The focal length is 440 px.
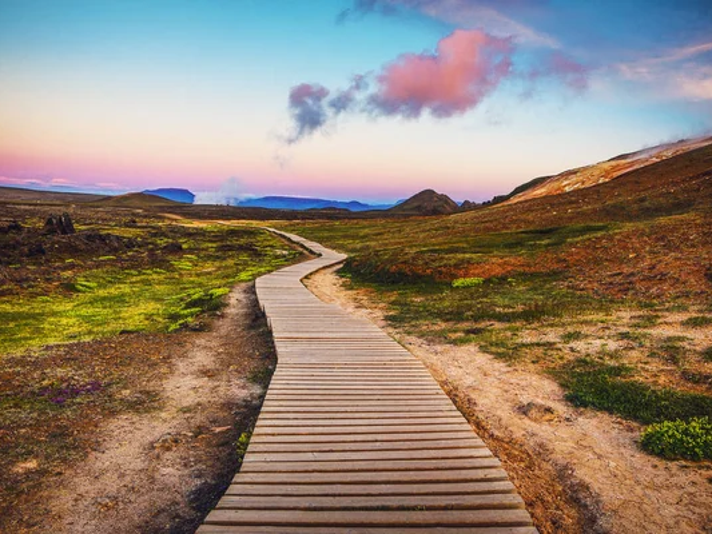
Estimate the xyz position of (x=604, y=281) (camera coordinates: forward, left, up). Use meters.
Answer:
(18.07, -10.48, -0.60)

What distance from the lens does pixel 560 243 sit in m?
26.9

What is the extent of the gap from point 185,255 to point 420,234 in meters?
28.0

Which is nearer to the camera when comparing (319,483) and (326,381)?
(319,483)

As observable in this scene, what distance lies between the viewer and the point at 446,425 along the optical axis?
7122mm

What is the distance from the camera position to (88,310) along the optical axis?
18889 mm

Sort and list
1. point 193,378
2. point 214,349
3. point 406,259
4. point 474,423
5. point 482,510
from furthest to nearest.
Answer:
1. point 406,259
2. point 214,349
3. point 193,378
4. point 474,423
5. point 482,510

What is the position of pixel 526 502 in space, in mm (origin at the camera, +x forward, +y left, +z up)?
(5930, -2357, -3249)

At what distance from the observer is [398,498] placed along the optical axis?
5276 mm

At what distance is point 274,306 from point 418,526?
13.0m

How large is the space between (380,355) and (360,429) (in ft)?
13.0

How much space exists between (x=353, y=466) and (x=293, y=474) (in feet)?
2.66

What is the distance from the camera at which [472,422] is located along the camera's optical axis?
827 cm

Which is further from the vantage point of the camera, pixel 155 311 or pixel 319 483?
pixel 155 311

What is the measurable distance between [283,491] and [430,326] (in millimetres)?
10499

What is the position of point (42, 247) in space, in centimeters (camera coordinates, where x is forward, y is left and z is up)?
(3438, 2429, 149)

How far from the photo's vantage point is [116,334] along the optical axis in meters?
15.1

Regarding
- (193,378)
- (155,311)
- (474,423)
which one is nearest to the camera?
(474,423)

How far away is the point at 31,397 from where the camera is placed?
9771 millimetres

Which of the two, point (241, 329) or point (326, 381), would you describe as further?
point (241, 329)

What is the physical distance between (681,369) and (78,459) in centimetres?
1212

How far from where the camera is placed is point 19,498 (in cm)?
638

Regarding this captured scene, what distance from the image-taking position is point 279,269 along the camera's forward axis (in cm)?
3086
